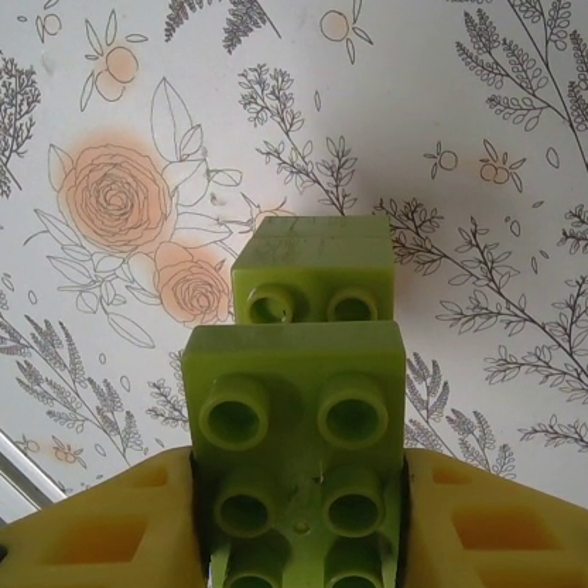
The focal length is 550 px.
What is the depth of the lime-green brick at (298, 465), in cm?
8.5
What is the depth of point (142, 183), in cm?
18.4
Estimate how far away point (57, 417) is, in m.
0.23
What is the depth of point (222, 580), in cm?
8.3
